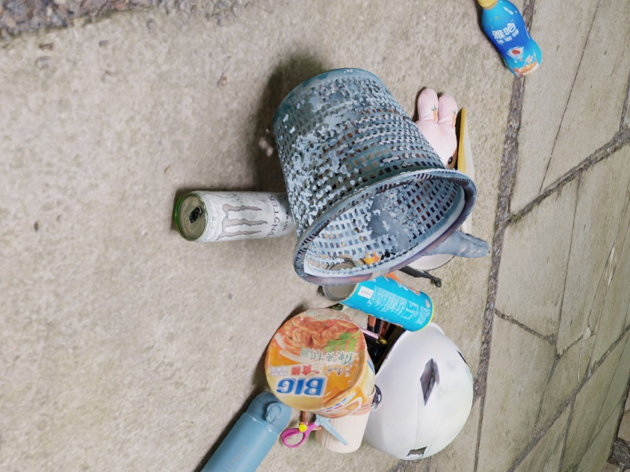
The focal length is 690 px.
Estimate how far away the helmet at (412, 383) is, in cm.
122.6
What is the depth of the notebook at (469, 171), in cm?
117.1
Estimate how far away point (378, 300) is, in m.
1.054
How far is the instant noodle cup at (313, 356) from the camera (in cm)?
100.1
